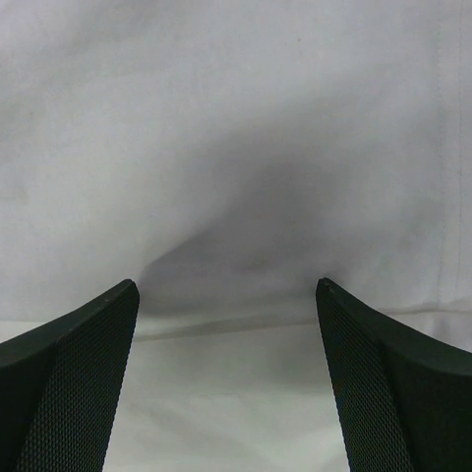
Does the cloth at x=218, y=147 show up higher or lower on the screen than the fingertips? The cloth at x=218, y=147 is higher in the 2D image.
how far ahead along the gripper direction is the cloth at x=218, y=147 Around 3.3 centimetres forward.
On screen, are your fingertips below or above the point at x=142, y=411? In the picture, the fingertips are above the point at x=142, y=411.
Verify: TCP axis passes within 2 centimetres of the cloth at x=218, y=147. no
